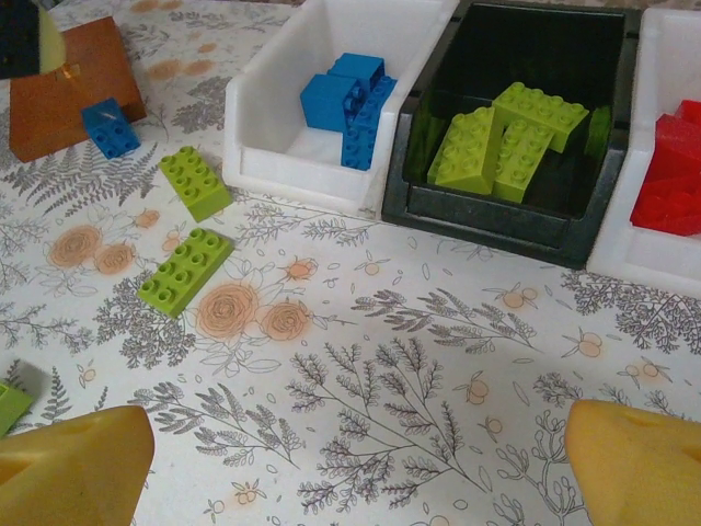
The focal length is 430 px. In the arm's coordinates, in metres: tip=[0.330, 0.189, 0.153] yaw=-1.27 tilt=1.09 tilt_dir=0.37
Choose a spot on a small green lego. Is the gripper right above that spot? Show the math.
Small green lego: pixel (200, 254)
Where the gripper would land: (394, 511)
Offset right in the image ≈ -0.118 m
Offset up in the image ≈ 0.152 m
Image right, in the arm's axes = (cos(yaw), sin(yaw)) = (cos(-1.27), sin(-1.27)) = (0.296, -0.955)
Image up, in the arm's axes = (-sin(yaw), cos(yaw)) = (0.955, 0.296)
Move = offset right × image right + offset up × image up = -0.118 × (0.296, -0.955) + 0.152 × (0.955, 0.296) = (0.110, 0.158) m
New position = tip + move = (0.330, 0.189) + (0.110, 0.158) = (0.440, 0.347) m
Length of the move = √(0.110² + 0.158²) = 0.193 m
Lined up (within 0.02 m)? 0.193 ≥ 0.02, so no
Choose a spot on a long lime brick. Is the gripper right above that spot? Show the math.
Long lime brick: pixel (524, 103)
Where the gripper would land: (394, 511)
Offset right in the image ≈ 0.119 m
Offset up in the image ≈ 0.262 m
Image right, in the arm's axes = (cos(yaw), sin(yaw)) = (cos(-1.27), sin(-1.27)) = (0.296, -0.955)
Image up, in the arm's axes = (-sin(yaw), cos(yaw)) = (0.955, 0.296)
Move = offset right × image right + offset up × image up = 0.119 × (0.296, -0.955) + 0.262 × (0.955, 0.296) = (0.285, -0.036) m
New position = tip + move = (0.330, 0.189) + (0.285, -0.036) = (0.615, 0.153) m
Length of the move = √(0.285² + (-0.036)²) = 0.287 m
Lined up (within 0.02 m)? 0.287 ≥ 0.02, so no
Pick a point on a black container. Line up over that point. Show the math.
Black container: pixel (575, 54)
Where the gripper would land: (394, 511)
Offset right in the image ≈ 0.154 m
Offset up in the image ≈ 0.275 m
Image right, in the arm's axes = (cos(yaw), sin(yaw)) = (cos(-1.27), sin(-1.27)) = (0.296, -0.955)
Image up, in the arm's axes = (-sin(yaw), cos(yaw)) = (0.955, 0.296)
Move = offset right × image right + offset up × image up = 0.154 × (0.296, -0.955) + 0.275 × (0.955, 0.296) = (0.308, -0.066) m
New position = tip + move = (0.330, 0.189) + (0.308, -0.066) = (0.638, 0.123) m
Length of the move = √(0.308² + (-0.066)²) = 0.315 m
Lined up before moving (within 0.02 m)? 0.315 ≥ 0.02, so no
